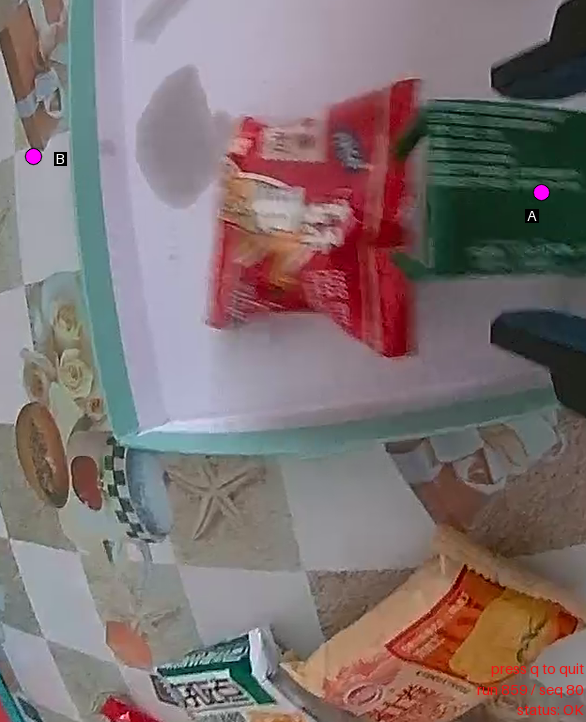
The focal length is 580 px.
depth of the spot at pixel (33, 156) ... 25.4 centimeters
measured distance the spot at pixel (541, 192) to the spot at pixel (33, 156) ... 23.9 centimeters
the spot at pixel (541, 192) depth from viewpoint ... 11.8 centimeters
